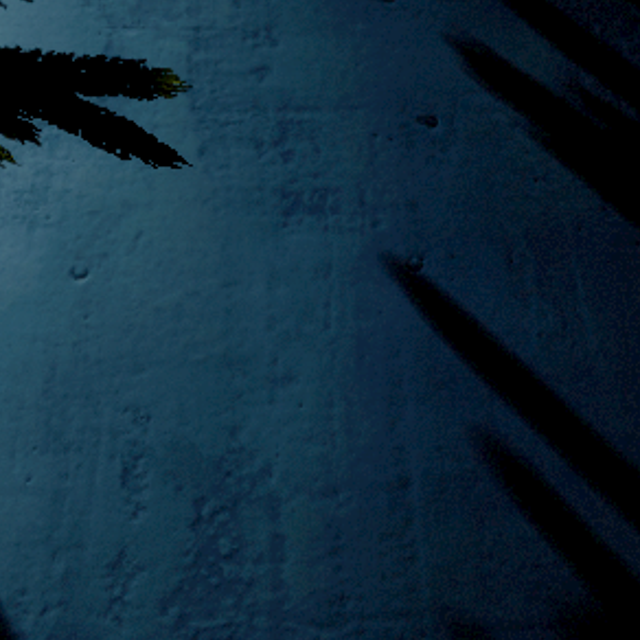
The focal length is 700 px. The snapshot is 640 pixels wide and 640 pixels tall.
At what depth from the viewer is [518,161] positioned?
207 cm

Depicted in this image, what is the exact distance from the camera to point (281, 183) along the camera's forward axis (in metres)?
2.04

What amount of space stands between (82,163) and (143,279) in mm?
404

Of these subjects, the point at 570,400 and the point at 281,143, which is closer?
the point at 570,400

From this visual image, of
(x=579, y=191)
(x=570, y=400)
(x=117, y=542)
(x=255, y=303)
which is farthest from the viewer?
(x=579, y=191)

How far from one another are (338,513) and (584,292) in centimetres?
90

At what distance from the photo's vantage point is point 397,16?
7.59 feet

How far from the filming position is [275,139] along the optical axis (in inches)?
82.8

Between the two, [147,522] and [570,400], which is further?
[570,400]

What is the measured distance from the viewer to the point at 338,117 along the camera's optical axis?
214 centimetres

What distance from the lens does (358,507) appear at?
1619 mm

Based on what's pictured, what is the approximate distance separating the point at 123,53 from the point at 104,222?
1.88 ft

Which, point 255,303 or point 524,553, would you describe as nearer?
point 524,553

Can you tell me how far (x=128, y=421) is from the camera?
5.66ft

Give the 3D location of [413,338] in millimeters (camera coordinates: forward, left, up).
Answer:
(1815, -246, -52)

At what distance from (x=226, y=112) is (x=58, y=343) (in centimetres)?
82

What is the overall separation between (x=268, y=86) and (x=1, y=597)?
5.03ft

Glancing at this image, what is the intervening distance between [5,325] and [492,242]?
4.18 feet

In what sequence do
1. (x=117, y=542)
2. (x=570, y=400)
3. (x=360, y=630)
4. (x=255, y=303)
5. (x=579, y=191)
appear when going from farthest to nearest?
1. (x=579, y=191)
2. (x=255, y=303)
3. (x=570, y=400)
4. (x=117, y=542)
5. (x=360, y=630)

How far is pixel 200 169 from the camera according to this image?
2056 mm

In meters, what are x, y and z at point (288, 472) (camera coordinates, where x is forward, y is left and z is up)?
(1.66, 0.07, -0.37)

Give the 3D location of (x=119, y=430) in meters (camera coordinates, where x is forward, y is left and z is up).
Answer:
(1.72, 0.47, -0.27)

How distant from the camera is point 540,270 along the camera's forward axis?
1.90m
